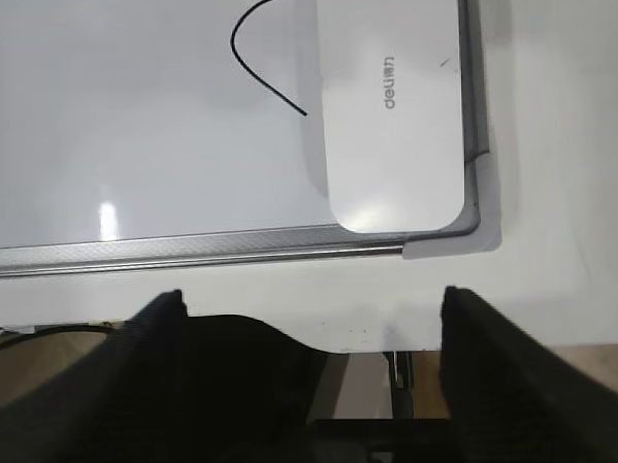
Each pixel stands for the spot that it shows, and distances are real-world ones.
Measured point to point, the spot at pixel 268,130 and the spot at pixel 329,42 are 61 millimeters apart.
Measured point to point, the spot at pixel 158,6 and the spot at pixel 427,334 are 226 millimeters apart.
Measured point to point, the spot at pixel 602,76 and the spot at pixel 324,22 are 134 millimeters apart.
The distance between the lens and the spot at pixel 602,76 is 238 millimeters.
The spot at pixel 158,6 is more remote from the camera than the spot at pixel 324,22 by 46 millimeters.
